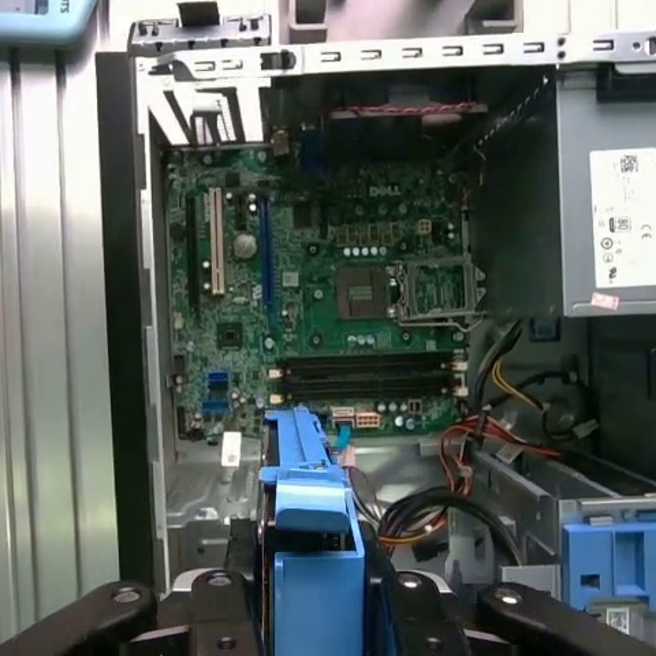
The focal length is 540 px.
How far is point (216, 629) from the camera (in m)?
0.091
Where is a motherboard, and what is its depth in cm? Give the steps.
Position in the image: (324, 290)
Endpoints: (321, 174), (325, 424)
Apparent span = √((325 - 321)² + (424 - 174)²) = 250 px
Real span ≈ 20.5 cm
Distance = focal length × real span / apparent span = 540 × 20.5 / 250 = 44.3 cm
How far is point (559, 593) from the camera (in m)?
0.307
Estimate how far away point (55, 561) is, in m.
0.479
